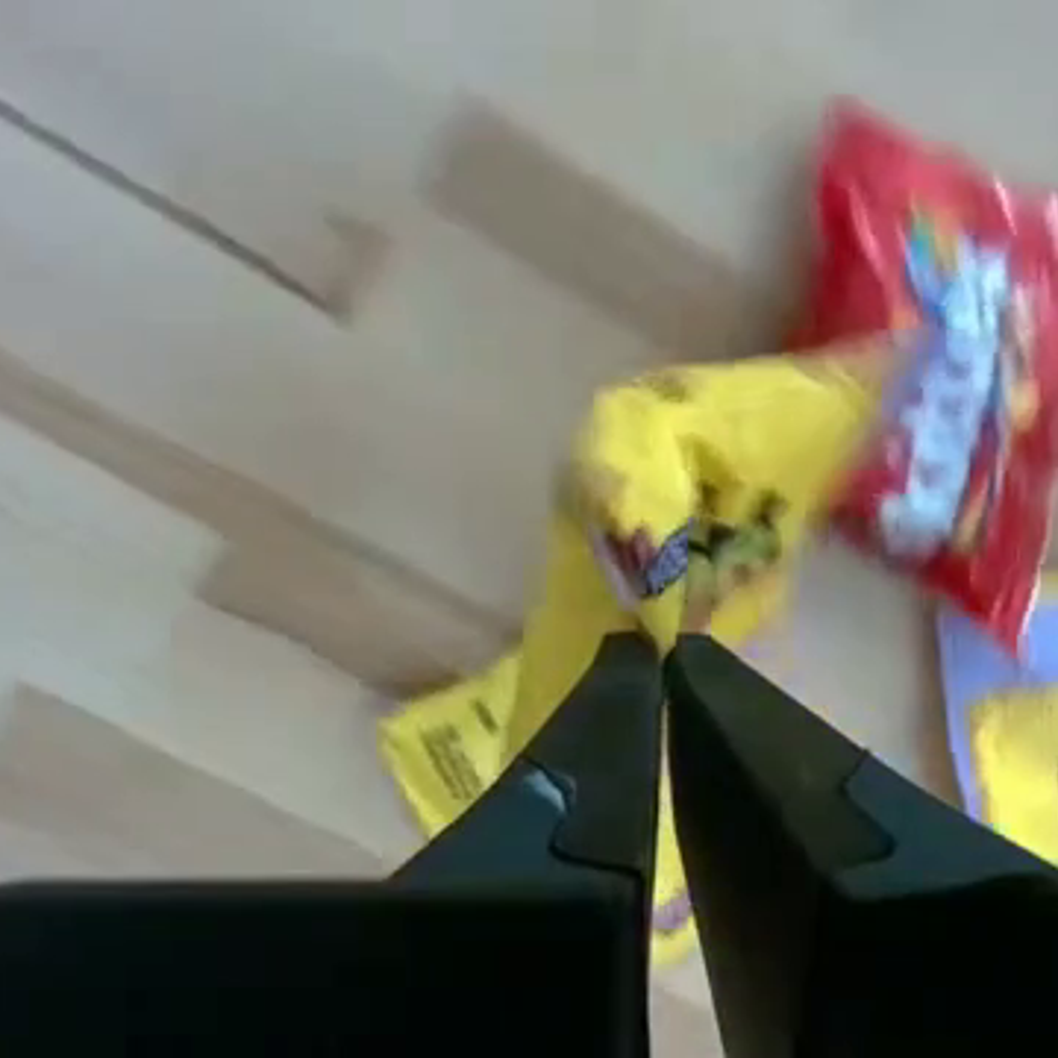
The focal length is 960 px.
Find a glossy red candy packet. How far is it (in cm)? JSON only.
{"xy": [983, 265], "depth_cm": 15.9}
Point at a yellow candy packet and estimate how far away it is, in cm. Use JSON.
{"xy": [715, 445], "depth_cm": 11.1}
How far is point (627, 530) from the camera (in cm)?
10.7
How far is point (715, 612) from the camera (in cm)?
11.6
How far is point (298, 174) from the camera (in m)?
0.16
